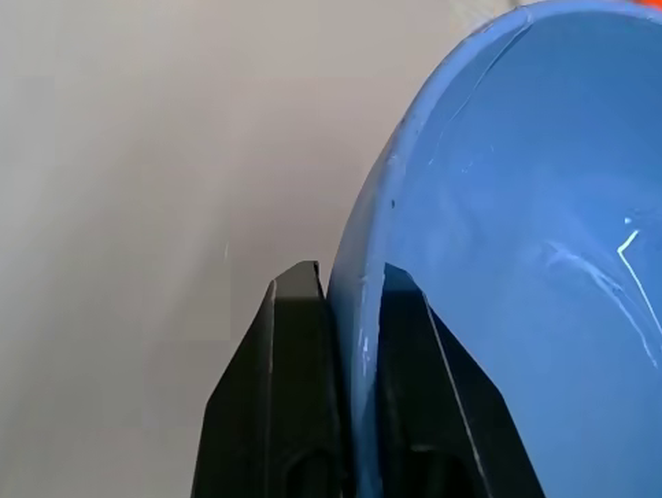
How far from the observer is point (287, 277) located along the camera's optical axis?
0.255 ft

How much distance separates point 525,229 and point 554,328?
0.092 feet

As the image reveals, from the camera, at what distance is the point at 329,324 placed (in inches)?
2.91

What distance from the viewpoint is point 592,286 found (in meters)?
0.152

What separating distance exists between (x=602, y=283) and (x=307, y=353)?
0.388 feet

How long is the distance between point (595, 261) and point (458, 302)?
1.85 inches

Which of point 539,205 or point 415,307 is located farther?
point 539,205

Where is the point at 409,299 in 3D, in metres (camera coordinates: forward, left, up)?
(0.075, -0.011, -0.007)

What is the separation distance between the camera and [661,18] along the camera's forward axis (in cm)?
10.3

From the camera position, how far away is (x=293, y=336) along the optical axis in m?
0.066

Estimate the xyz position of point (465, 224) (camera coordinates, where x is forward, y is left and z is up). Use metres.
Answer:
(0.132, -0.032, 0.006)

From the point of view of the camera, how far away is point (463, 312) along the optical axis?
0.134 meters

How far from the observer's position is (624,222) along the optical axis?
150 millimetres

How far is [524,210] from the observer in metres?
0.140

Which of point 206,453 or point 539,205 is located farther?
point 539,205

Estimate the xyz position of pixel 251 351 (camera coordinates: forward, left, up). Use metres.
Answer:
(0.067, 0.010, -0.013)

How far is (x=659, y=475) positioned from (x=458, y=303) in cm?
8.1

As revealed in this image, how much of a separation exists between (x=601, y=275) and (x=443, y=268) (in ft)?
0.175

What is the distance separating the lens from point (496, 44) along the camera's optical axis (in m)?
0.087

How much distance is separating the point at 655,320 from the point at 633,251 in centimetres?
2.1
